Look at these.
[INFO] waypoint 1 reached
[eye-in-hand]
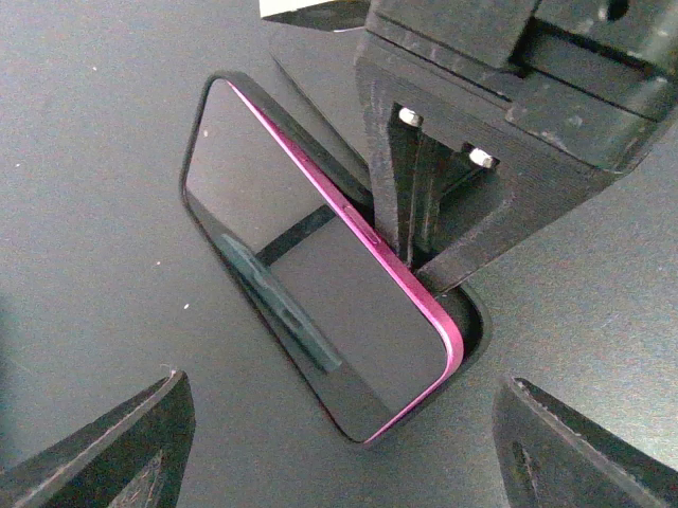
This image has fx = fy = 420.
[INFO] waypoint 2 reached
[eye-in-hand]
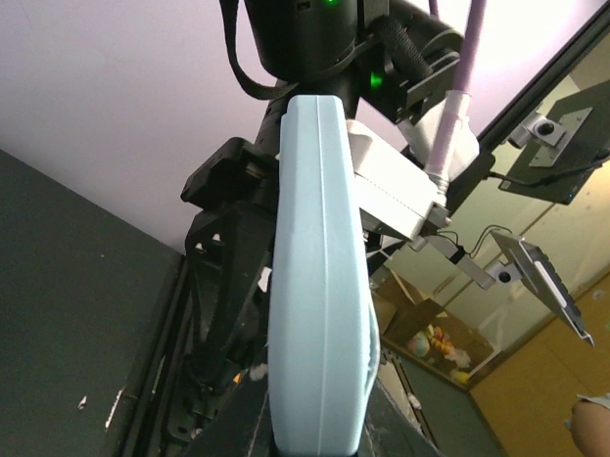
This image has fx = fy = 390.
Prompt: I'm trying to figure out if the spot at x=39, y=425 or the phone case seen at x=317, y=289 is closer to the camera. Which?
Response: The phone case seen at x=317, y=289.

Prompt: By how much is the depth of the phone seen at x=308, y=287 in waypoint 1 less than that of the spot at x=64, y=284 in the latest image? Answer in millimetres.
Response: 302 mm.

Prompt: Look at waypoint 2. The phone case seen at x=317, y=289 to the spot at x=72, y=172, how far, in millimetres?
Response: Around 732 mm.

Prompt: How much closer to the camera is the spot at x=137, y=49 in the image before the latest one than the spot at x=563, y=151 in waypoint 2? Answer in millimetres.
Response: 359 mm.

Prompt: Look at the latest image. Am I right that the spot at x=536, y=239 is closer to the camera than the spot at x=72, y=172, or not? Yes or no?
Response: No.

